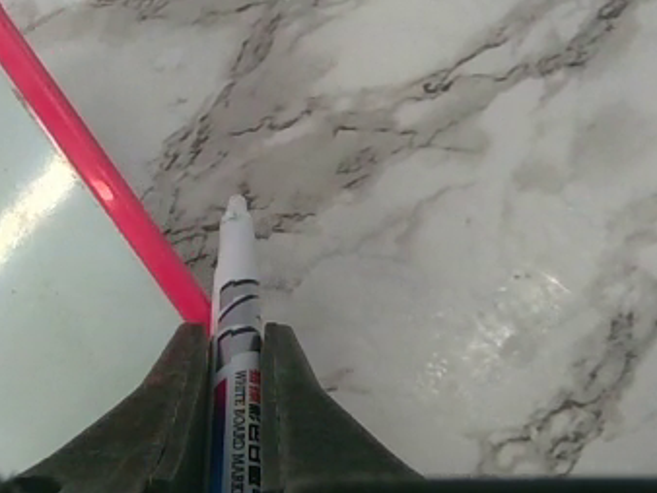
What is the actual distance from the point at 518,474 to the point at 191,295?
0.390 feet

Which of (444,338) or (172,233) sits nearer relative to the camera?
(444,338)

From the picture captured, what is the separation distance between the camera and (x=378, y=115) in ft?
0.852

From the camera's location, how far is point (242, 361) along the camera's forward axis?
0.423 feet

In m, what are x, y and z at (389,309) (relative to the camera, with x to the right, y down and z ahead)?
(0.019, 0.020, 0.243)

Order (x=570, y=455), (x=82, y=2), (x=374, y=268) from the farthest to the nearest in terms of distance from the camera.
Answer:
1. (x=82, y=2)
2. (x=374, y=268)
3. (x=570, y=455)

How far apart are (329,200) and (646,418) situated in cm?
11.5

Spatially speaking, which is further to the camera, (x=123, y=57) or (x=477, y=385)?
(x=123, y=57)

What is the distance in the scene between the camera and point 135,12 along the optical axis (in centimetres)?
29.3

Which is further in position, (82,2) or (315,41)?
(82,2)

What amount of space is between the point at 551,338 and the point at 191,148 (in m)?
0.138

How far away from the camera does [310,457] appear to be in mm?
88

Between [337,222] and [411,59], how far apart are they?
6.2 centimetres

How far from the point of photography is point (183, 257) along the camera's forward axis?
0.262 meters

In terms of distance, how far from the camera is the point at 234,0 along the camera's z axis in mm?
284

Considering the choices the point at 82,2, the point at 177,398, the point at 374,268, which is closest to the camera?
the point at 177,398

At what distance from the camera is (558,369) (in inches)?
8.97

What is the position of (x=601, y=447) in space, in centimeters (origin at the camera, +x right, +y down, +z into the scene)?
(7.7, 5.7, 22.1)

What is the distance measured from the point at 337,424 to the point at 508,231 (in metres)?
0.153

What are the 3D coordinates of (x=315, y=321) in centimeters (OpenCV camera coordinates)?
(-0.4, 2.4, 24.7)

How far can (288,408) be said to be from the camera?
10.5 cm

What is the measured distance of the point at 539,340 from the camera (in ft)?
0.758
